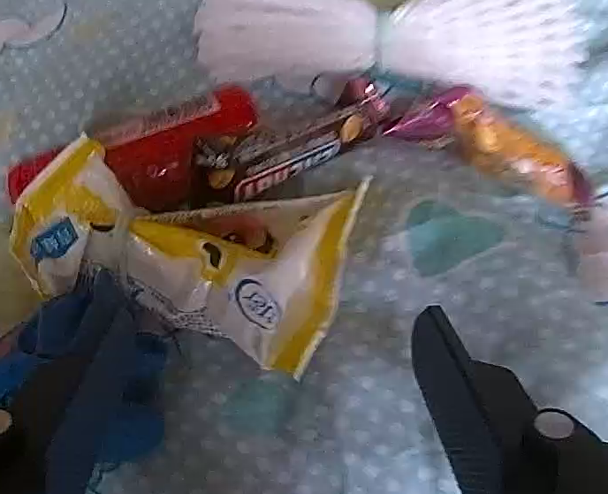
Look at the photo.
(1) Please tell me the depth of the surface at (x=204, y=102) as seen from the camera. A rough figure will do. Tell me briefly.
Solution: Around 0.19 m.
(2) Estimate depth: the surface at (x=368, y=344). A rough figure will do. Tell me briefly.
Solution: 0.15 m or so.
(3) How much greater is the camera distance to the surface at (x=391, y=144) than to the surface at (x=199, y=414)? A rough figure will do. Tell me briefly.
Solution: About 0.04 m further away.
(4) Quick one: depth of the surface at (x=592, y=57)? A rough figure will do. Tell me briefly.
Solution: Depth: 0.19 m.
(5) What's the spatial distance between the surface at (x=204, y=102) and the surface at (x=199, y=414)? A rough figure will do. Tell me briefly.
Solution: 0.11 m or so.
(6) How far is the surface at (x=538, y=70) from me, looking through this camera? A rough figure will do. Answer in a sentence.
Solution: The surface at (x=538, y=70) sits about 0.17 m away.
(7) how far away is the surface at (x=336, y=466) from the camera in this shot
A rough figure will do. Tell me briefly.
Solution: 0.13 m from the camera.
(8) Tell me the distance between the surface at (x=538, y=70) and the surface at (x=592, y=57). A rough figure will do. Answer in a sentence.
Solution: It comes to 0.05 m.
